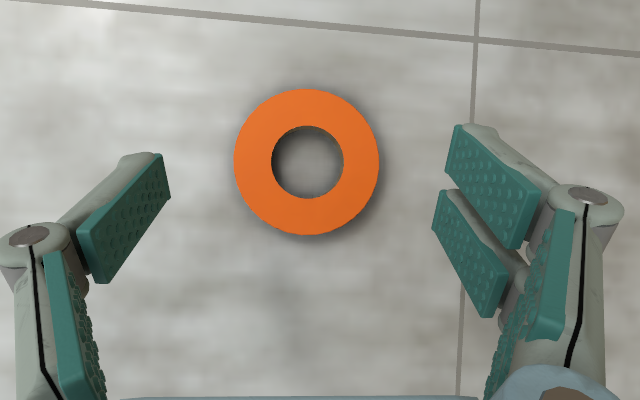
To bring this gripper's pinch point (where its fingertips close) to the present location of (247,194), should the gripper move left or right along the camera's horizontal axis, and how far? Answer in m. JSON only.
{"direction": "left", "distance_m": 0.034}

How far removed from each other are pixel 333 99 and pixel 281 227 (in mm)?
75

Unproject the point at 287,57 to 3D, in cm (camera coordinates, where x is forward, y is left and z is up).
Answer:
(20.9, 1.9, 8.1)

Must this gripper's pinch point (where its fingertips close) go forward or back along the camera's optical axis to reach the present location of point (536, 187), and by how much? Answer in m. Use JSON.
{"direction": "back", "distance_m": 0.042}

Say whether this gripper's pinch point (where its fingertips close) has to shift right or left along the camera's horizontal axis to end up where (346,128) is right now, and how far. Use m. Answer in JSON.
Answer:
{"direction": "right", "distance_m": 0.020}

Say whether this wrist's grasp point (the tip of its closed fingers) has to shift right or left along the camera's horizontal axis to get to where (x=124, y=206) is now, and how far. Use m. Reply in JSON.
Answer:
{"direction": "left", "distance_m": 0.052}

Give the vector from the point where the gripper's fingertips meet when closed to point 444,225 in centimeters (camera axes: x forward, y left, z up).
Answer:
(0.6, -5.1, -1.4)

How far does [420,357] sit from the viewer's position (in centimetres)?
22.0

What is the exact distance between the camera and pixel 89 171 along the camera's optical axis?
0.199 metres

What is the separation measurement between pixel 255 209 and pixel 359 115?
7.7 centimetres

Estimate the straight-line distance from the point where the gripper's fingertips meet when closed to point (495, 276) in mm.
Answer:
66

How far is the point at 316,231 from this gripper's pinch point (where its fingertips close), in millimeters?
73

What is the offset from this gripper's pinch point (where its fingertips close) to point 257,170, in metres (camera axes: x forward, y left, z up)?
(0.066, 0.029, 0.011)

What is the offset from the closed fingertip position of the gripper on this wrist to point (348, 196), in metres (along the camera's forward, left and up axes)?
(0.071, -0.021, -0.003)

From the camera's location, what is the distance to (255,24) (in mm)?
206

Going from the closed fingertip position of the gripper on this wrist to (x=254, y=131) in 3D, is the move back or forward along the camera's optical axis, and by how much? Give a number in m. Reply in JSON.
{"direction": "forward", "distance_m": 0.065}

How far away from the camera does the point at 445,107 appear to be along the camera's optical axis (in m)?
0.218

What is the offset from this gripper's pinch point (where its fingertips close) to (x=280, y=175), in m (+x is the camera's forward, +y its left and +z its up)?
(0.079, 0.018, 0.009)

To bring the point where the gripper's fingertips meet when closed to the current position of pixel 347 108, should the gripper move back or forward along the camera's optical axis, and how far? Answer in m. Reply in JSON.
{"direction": "forward", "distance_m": 0.070}

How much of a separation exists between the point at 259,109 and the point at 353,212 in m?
0.076
